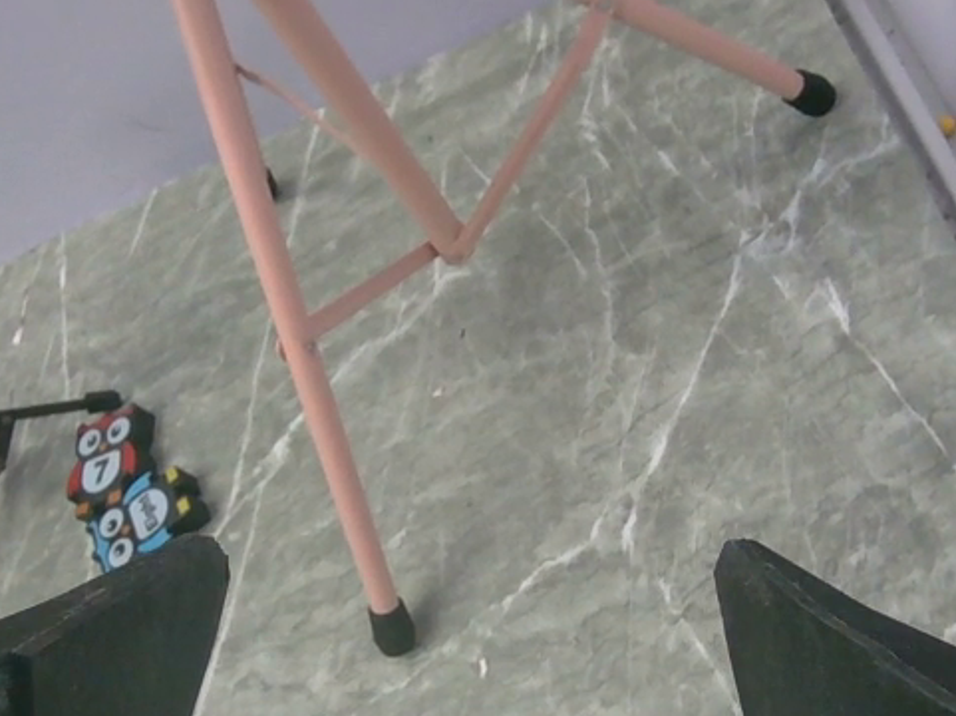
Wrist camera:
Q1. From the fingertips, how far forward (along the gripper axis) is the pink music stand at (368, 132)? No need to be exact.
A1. The along-axis distance from the fingertips to the pink music stand at (368, 132) works out to 265 millimeters.

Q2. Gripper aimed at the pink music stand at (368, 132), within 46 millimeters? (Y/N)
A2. N

